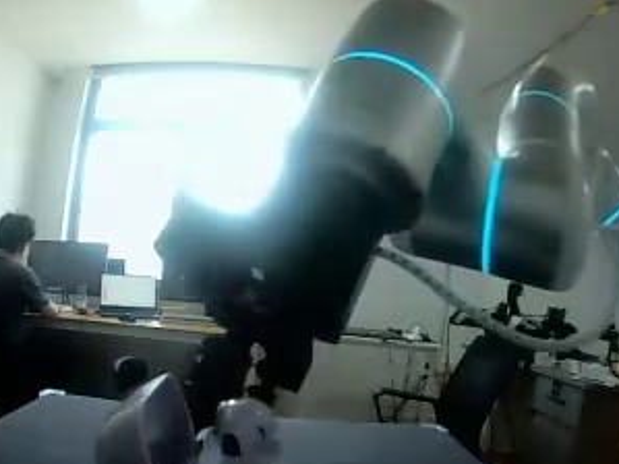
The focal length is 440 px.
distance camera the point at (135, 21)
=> About 2.27 m.
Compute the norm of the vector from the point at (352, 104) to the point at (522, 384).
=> About 1.94 m.
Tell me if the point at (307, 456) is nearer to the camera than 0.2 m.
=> No.
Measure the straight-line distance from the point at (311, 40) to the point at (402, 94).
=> About 2.57 m.
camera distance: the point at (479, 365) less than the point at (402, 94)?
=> No.
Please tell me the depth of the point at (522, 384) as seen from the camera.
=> About 1.75 m.
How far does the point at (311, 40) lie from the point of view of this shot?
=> About 2.55 m.
